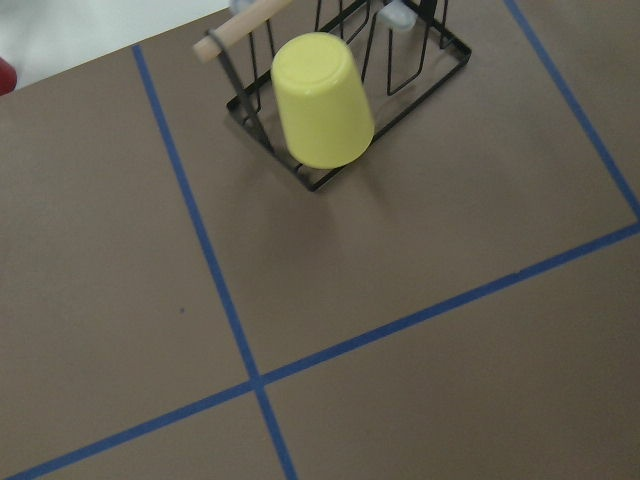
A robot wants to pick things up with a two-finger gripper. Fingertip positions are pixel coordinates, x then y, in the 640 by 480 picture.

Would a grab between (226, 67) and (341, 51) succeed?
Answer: No

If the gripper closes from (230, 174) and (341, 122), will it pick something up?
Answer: No

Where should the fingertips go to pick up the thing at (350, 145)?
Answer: [[264, 109], [378, 93]]

